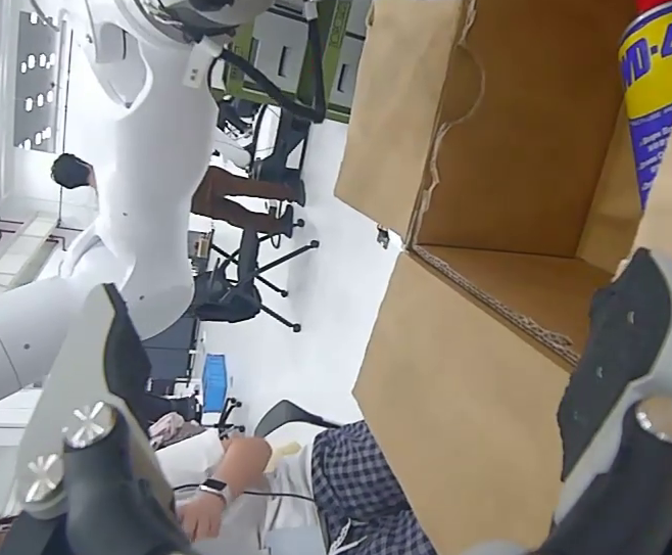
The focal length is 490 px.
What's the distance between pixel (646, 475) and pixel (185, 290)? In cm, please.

That's roughly 38.8 cm.

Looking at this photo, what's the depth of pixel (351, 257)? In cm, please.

241.2 cm.

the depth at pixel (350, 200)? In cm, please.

Approximately 42.0 cm.

